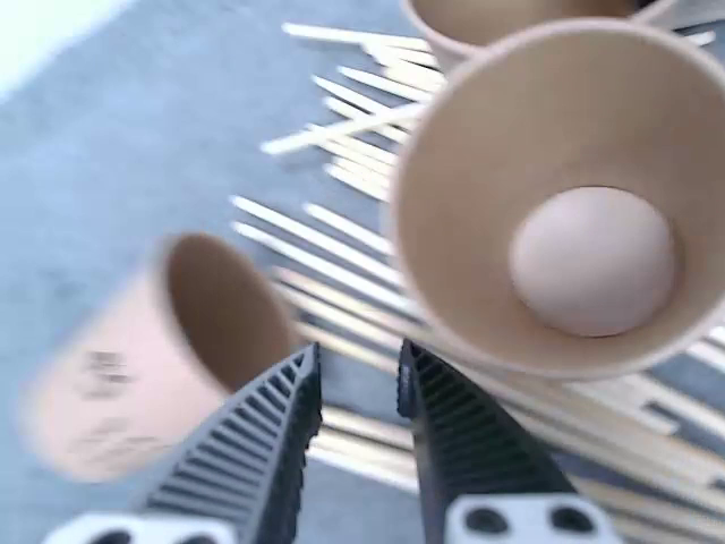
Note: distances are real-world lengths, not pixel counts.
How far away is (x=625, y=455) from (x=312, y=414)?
10.8 centimetres

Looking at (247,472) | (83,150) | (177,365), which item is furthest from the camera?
(83,150)

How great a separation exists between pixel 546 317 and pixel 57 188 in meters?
0.289

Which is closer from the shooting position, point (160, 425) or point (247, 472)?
point (247, 472)

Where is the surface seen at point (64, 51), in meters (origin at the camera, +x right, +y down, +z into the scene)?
(-0.212, -0.158, 0.366)

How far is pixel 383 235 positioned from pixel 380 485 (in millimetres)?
101

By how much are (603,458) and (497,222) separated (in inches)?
3.30

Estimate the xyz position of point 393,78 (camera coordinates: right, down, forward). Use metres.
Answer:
(0.017, -0.096, 0.254)

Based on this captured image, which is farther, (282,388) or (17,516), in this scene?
(17,516)

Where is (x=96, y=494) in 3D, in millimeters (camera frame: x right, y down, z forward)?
(-116, 98, 226)

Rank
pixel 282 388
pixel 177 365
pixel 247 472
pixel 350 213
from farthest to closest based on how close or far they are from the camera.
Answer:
pixel 350 213, pixel 177 365, pixel 282 388, pixel 247 472

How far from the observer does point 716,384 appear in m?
0.163

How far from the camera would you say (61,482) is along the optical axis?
0.235 m

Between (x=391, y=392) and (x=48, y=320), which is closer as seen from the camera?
(x=391, y=392)

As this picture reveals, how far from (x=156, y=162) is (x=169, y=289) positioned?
141 mm

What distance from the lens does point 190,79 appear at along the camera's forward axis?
0.307 m

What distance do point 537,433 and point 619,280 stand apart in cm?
5.9

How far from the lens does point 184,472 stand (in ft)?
0.285

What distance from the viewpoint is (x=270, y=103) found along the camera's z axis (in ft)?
0.911

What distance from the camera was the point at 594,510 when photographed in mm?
74

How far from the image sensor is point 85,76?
34.5 centimetres

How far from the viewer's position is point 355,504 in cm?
18.7

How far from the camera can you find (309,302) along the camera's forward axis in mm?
221
